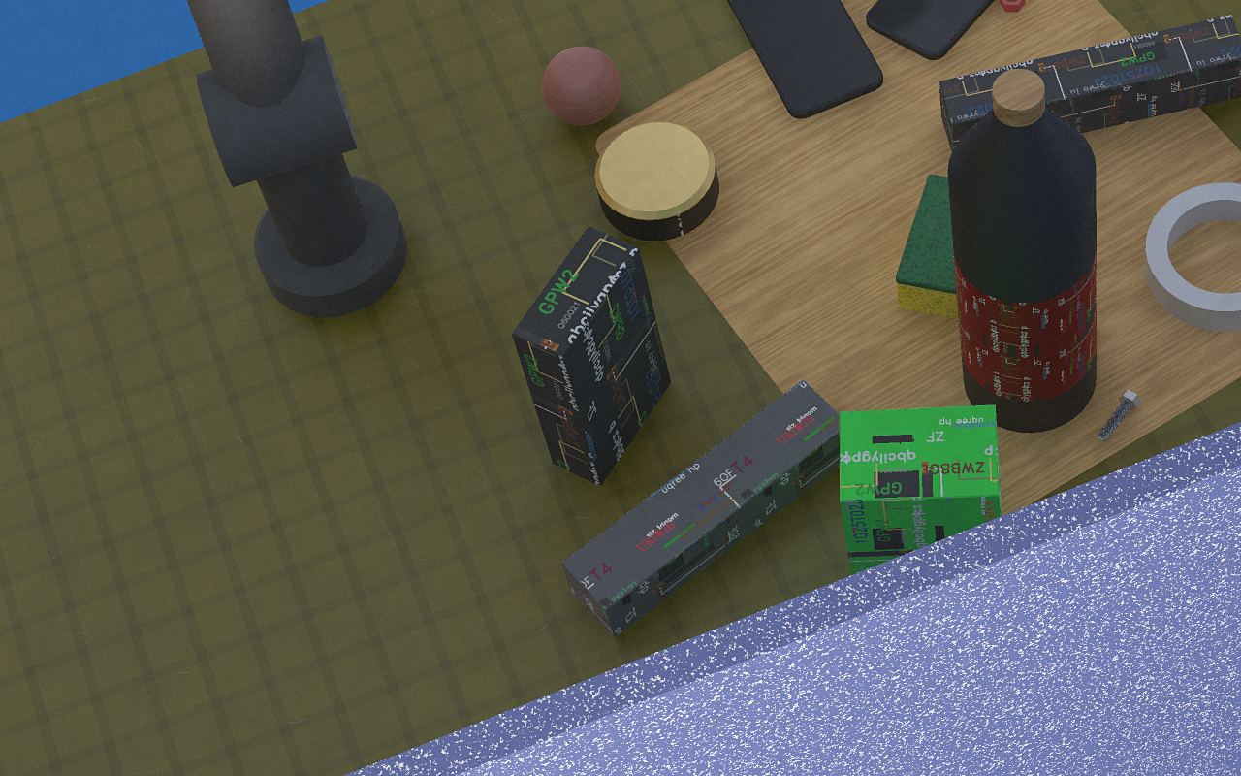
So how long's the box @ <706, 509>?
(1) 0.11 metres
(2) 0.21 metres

2

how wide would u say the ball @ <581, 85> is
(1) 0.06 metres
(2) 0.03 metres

1

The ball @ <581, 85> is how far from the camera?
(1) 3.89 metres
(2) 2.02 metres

2

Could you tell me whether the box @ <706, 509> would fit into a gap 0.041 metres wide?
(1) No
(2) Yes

1

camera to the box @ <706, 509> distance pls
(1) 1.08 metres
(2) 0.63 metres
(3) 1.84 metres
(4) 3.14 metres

3

